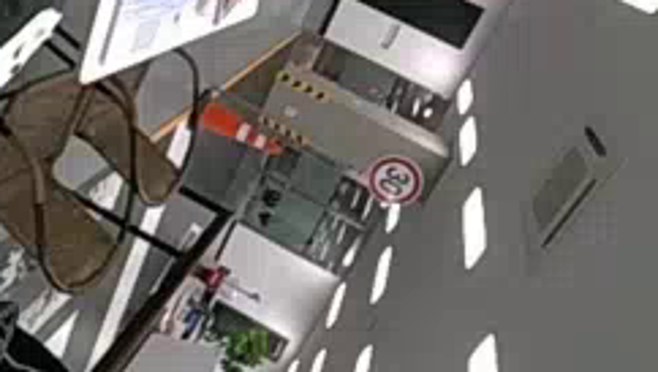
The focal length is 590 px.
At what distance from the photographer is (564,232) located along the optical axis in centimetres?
412.7

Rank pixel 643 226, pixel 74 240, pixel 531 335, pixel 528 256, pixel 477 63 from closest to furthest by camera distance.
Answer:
pixel 74 240 → pixel 643 226 → pixel 531 335 → pixel 528 256 → pixel 477 63

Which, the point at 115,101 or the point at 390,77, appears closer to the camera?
the point at 115,101

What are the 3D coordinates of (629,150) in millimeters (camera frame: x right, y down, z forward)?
(1776, -227, 3825)

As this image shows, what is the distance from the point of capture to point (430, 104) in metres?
9.403

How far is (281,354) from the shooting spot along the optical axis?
10.013 m

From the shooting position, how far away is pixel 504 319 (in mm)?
4377

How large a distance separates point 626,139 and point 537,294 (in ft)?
3.675

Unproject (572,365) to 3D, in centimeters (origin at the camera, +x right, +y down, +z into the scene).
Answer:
(122.5, 91.2, 333.3)

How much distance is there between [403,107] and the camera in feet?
30.790

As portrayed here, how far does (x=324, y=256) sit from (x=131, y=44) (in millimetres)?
9020

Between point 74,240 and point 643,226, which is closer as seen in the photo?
point 74,240

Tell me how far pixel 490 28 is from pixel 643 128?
5.497 m

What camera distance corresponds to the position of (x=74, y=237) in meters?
1.712

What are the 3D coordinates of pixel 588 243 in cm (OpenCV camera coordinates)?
(150.1, 32.3, 376.8)

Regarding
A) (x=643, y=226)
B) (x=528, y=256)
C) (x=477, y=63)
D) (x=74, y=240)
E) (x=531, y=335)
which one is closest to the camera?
(x=74, y=240)

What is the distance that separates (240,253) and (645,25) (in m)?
6.783

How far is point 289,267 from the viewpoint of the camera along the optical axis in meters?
9.872

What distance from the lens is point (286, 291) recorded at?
32.627 feet

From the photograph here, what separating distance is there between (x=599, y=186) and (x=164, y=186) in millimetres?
2928

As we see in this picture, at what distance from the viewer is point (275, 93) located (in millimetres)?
7780

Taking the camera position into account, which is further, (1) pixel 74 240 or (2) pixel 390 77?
(2) pixel 390 77

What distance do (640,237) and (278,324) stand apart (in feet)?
24.437
